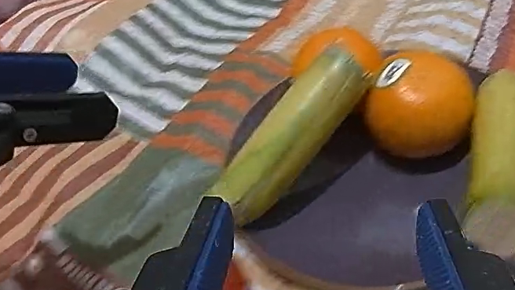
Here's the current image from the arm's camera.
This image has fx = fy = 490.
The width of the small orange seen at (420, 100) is sixty-three millimetres.
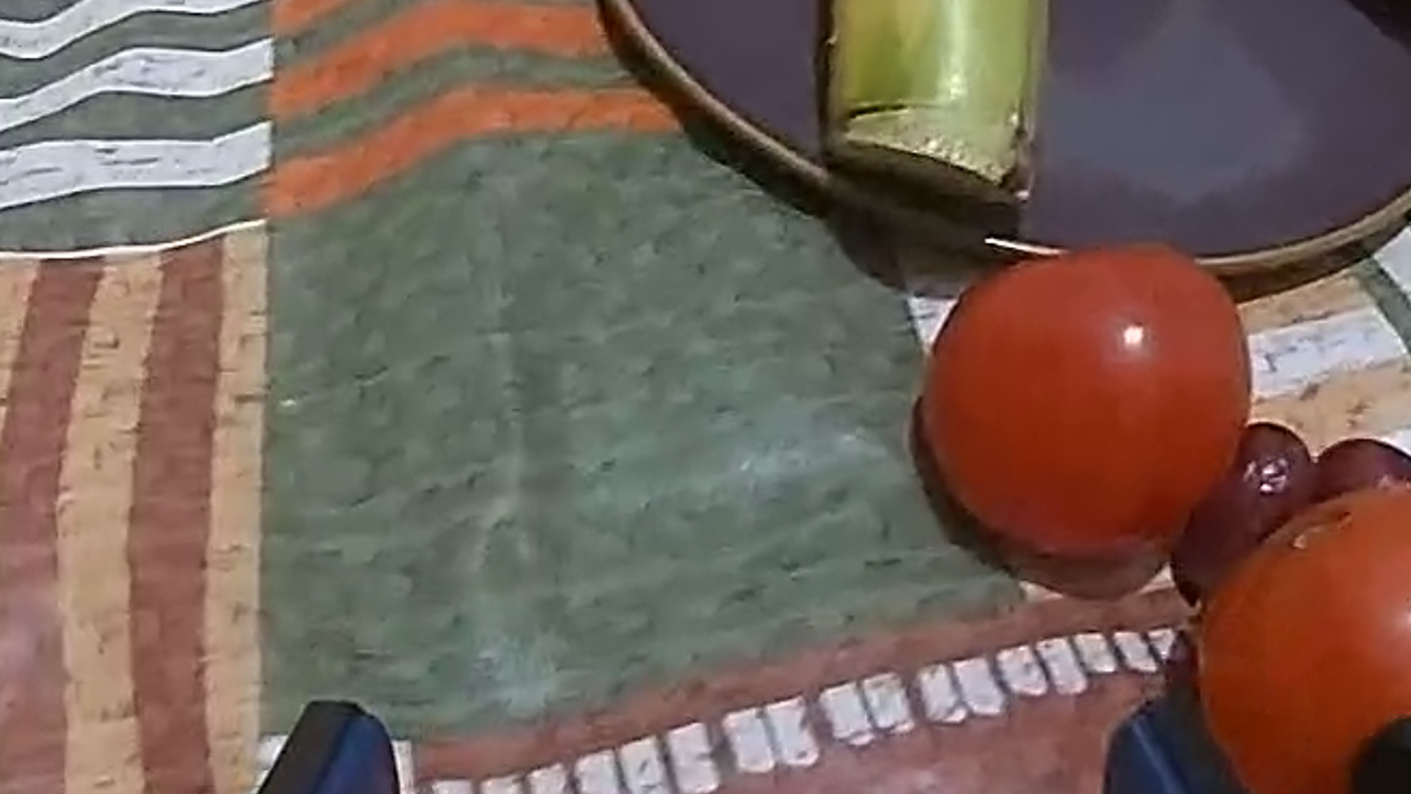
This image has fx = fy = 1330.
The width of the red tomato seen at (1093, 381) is forty-six millimetres.
